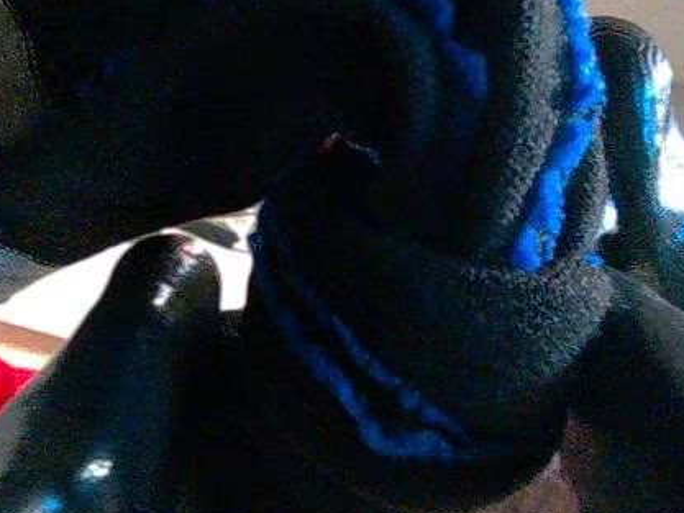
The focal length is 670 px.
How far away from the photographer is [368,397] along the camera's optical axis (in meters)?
0.072

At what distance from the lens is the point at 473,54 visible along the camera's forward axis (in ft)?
0.200

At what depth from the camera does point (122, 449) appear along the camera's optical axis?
6.2 cm

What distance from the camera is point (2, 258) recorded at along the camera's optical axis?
0.266ft

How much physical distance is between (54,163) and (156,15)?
0.068ft

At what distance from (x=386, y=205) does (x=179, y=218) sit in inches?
1.12

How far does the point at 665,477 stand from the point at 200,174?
2.29 inches

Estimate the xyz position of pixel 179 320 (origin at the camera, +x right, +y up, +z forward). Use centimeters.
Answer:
(-2.0, -0.8, 8.0)

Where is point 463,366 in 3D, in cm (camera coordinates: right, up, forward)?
(1.2, -1.1, 6.8)

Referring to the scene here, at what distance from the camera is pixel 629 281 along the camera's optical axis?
9.2 centimetres

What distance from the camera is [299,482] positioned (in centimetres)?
7.6

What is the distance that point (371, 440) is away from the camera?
0.223 feet

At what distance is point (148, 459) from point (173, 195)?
0.030 meters

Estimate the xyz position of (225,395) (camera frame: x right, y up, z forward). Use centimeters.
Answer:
(-1.4, -1.7, 8.0)

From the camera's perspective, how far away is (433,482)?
0.242 ft

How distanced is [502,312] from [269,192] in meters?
0.029

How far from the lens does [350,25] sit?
62 millimetres

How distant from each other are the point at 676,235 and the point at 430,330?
5.4cm
